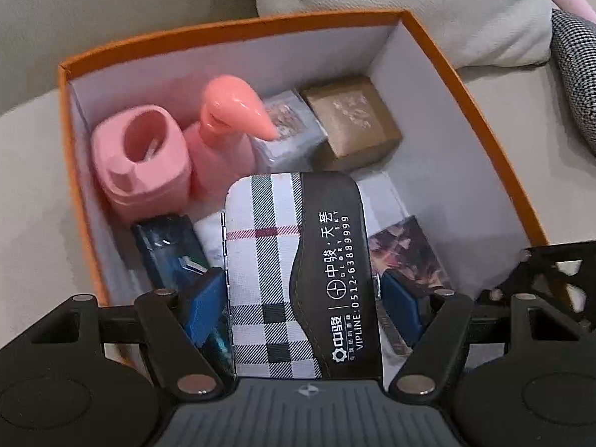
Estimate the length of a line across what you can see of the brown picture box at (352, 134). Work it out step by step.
Real size ~ 6.2 cm
Endpoints: (339, 81), (361, 166)
Size in the image = sqrt((361 - 339)**2 + (166 - 81)**2) = 88 px
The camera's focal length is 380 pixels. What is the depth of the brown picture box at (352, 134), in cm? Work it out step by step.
Depth = focal length * real size / size in the image = 380 * 6.2 / 88 = 26.8 cm
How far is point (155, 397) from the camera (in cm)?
5.6
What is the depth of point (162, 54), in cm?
16.2
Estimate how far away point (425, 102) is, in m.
0.240
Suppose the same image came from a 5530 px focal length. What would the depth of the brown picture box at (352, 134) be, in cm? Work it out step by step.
Depth = focal length * real size / size in the image = 5530 * 6.2 / 88 = 389.6 cm
